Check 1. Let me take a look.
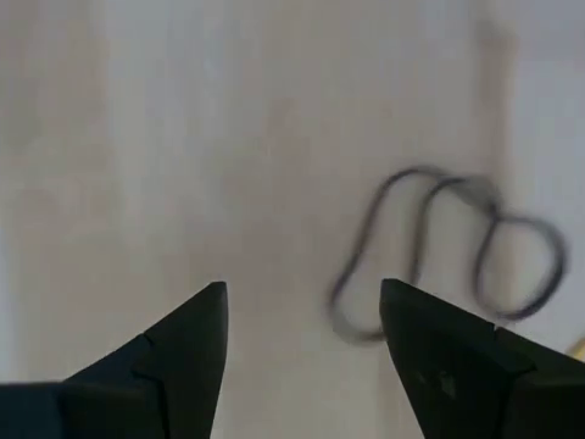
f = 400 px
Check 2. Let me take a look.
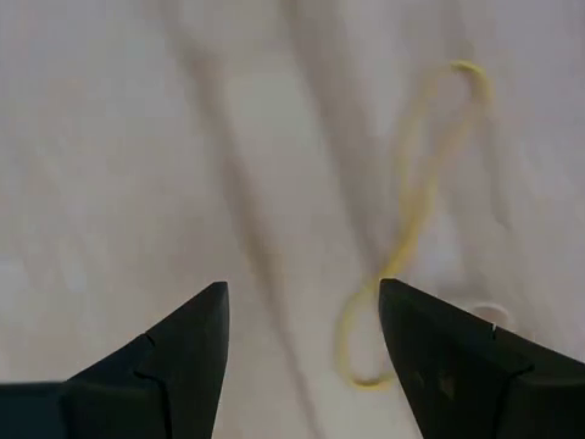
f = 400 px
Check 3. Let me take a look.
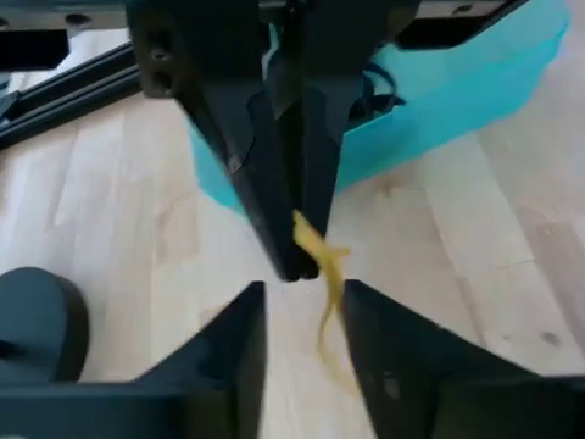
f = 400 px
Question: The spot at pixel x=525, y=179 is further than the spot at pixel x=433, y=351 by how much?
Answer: Approximately 21.0 cm.

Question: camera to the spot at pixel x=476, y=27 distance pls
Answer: Estimated at 15.3 cm.

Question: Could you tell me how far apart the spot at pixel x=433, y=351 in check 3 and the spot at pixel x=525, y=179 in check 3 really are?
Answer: Just about 25.4 cm.

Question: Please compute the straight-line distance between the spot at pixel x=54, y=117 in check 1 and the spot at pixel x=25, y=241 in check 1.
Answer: Just about 4.8 cm.

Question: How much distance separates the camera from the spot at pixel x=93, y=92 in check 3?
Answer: Depth: 45.9 cm.

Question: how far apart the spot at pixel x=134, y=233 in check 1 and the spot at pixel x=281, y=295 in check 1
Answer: I'd say 6.1 cm.

